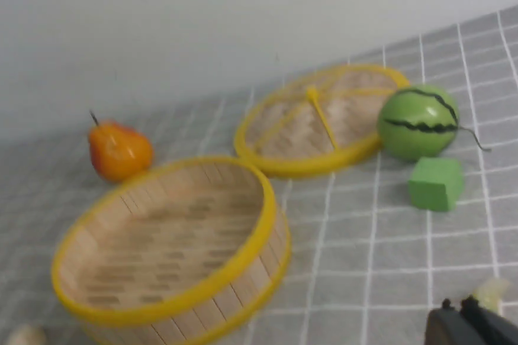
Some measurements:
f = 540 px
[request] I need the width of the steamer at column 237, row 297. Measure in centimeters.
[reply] Something like 20.0 cm.
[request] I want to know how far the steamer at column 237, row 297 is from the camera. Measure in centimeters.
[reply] I'd estimate 44.8 cm.
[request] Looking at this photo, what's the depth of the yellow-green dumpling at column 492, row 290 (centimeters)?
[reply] The depth is 40.3 cm.
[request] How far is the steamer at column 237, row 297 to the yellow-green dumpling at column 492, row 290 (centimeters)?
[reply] ~19.7 cm
